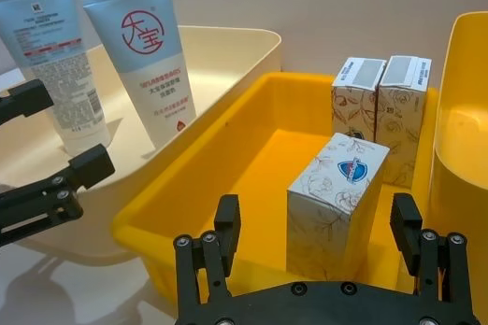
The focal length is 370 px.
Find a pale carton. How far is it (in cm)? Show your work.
Position in the image: (358, 78)
Edge pixels: (331, 94), (376, 100)
Size in pixels = √((376 − 331)² + (100 − 94)²) = 45 px
Actual size ≈ 3.5 cm
Distance = focal length × actual size / size in pixels = 370 × 3.5 / 45 = 28.8 cm
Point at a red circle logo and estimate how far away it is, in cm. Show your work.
Position in the image: (141, 25)
Edge pixels: (143, 10), (143, 53)
Size in pixels = 53 − 10 = 43 px
Actual size ≈ 3.7 cm
Distance = focal length × actual size / size in pixels = 370 × 3.7 / 43 = 31.8 cm
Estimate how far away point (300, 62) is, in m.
0.51
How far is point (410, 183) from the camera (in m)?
0.32
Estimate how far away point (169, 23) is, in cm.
33.7
